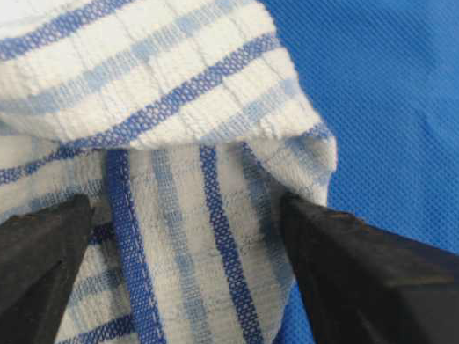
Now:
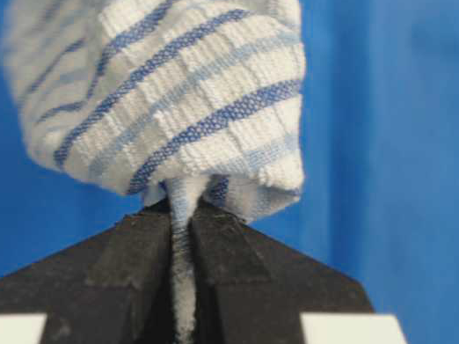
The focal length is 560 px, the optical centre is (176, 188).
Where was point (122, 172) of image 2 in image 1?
moved
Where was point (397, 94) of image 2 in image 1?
out of view
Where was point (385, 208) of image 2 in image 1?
out of view
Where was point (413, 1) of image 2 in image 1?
out of view
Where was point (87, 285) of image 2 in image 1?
on the gripper
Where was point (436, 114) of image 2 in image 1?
out of view
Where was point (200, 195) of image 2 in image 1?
moved
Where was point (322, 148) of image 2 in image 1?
out of view
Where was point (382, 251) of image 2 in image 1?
out of view
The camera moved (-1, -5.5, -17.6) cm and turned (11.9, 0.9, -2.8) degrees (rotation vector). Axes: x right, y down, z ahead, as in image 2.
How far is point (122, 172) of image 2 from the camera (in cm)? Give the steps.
Match in image 1: it moved, so can't triangulate
Estimated depth ≈ 12.4 cm
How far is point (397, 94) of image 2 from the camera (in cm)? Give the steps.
Match in image 1: out of view, so can't triangulate
Estimated depth ≈ 40.2 cm
